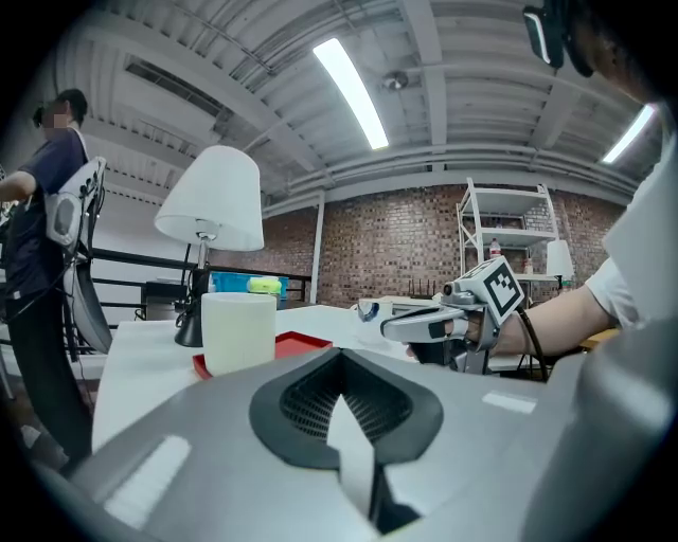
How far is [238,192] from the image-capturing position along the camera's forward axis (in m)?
0.229

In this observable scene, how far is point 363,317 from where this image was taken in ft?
1.066

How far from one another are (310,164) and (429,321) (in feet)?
9.111

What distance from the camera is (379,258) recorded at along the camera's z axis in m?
2.299

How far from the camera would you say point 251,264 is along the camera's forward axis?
3.652 meters

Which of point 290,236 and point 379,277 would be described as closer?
point 379,277

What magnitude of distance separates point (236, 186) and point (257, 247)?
0.461 feet

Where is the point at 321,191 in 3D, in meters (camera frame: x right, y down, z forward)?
(-0.320, -1.458, 2.748)

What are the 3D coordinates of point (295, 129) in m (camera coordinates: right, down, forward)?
(-0.636, -2.045, 1.833)

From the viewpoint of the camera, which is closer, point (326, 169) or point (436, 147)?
point (436, 147)

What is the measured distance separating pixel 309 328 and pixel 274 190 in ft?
12.828

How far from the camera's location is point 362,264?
2.404 m

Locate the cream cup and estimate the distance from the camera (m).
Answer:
(238,331), 0.135 m

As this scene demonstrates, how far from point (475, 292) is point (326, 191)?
3.112 m

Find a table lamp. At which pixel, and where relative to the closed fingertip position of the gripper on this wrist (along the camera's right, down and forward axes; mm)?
(210, 201), offset (-198, -155, 78)

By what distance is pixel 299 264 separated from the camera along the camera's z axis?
296.6 cm

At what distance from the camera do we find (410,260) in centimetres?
210.7

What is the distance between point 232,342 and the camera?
13.1 centimetres

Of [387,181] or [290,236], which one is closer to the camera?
[387,181]
